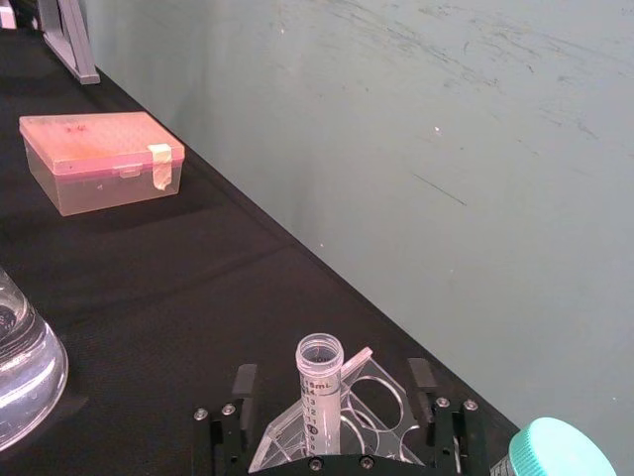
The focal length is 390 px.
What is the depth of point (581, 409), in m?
0.61
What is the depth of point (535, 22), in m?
0.50
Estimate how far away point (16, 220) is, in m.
0.32
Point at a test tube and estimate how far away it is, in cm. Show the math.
Position in the image: (320, 351)
Edges: (301, 394), (340, 394)
Size in pixels = 340 - 301 = 39 px
Real size ≈ 1.6 cm
Distance = focal length * real size / size in pixels = 390 * 1.6 / 39 = 16.0 cm
